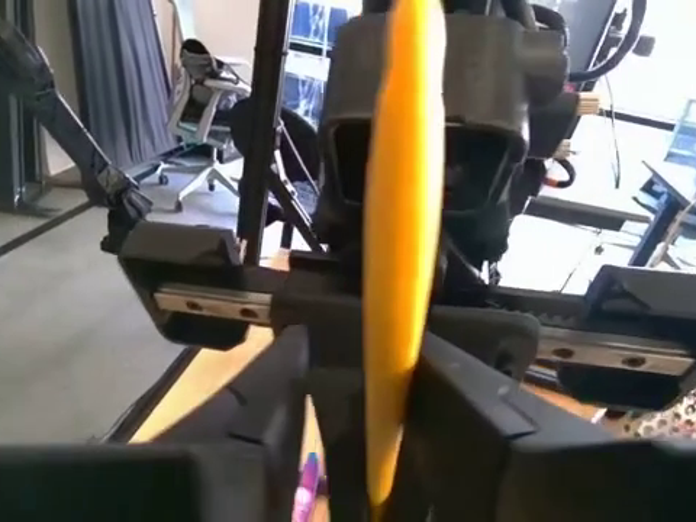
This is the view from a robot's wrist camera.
Query: Is the point at (515,450) set back farther from the camera than the point at (54,384)? (Y/N)
Result: N
Query: Not the pixel distance, the real one: how far is the point at (54,384) from the point at (215,29), in centimetres? Leave out the unit.
Result: 251.4
Query: How far is the point at (87,45) from where the picture was taken, in centimetres? Leave out the unit.
Result: 251.2
Query: Which of these is closer to the viewer: the point at (215,29) or the point at (260,297)?
Result: point at (260,297)
Query: What's the depth of the point at (335,471) in this frame, in centimetres? Leave out the unit.
Result: 13.6
Query: Could you work out the distance between the point at (260,297) and the point at (264,384), in centimetres? Leave out the unit.
Result: 9.0
Query: how far away is the point at (264,384) from the camera in this shot
In centimetres, please. Leave out the unit.
Result: 7.3
Query: Between the point at (335,471) and the point at (515,450), what's the distance, in centimetres? Leave out the unit.
Result: 9.0
